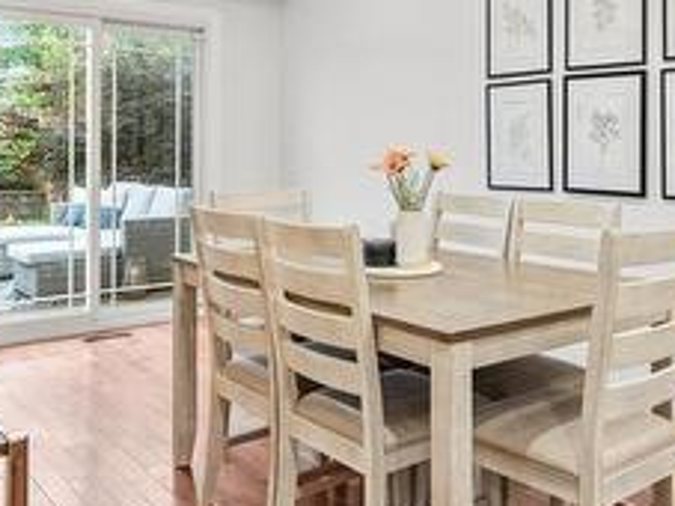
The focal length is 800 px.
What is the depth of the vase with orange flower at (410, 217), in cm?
244.7
